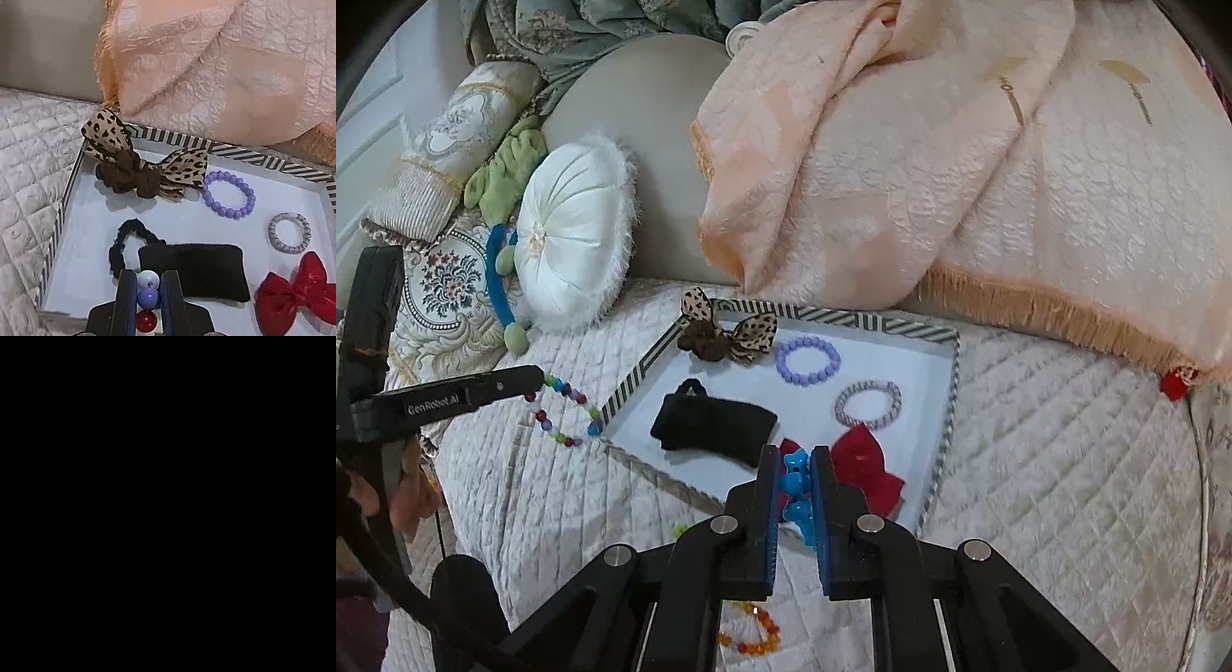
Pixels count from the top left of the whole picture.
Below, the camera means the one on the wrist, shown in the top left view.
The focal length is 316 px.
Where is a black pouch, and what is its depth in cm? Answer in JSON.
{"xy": [196, 276], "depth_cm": 26.2}
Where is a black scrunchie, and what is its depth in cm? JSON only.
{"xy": [119, 244], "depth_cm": 29.2}
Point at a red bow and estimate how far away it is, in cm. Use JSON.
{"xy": [301, 296], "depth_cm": 28.0}
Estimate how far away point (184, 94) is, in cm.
40.1
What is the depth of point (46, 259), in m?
0.244
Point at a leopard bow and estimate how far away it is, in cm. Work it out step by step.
Location: (140, 166)
Opposite edges: (86, 140), (201, 187)
Span in the image = √((201 - 86)² + (187 - 140)²) = 124 px
True span ≈ 13.5 cm
Depth = focal length × true span / span in the image = 316 × 13.5 / 124 = 34.4 cm
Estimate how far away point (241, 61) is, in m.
0.354
